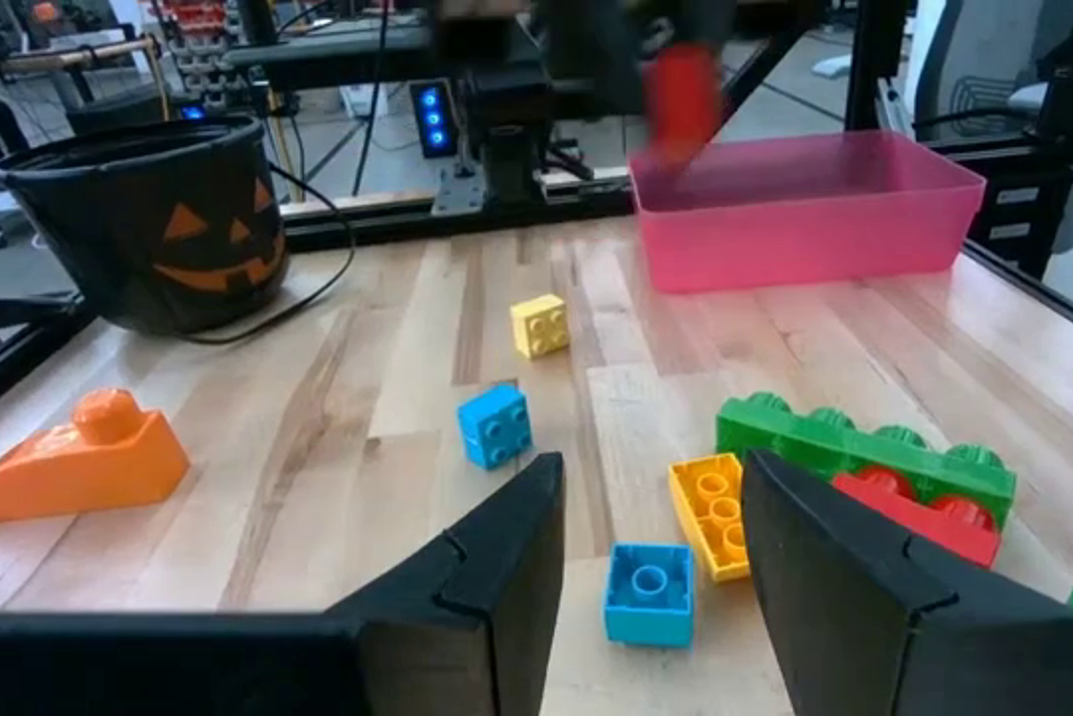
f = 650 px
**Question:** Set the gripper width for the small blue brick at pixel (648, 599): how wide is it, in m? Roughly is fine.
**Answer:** I'd estimate 0.03m.

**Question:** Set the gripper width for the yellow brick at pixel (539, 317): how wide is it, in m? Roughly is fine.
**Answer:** I'd estimate 0.04m.

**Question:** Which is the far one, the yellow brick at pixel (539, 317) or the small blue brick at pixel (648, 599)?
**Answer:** The yellow brick is the more distant one.

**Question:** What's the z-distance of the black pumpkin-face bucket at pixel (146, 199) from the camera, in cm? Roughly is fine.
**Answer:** Estimated at 42cm.

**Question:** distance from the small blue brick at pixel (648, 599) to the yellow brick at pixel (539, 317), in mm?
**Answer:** I'd say 228mm.

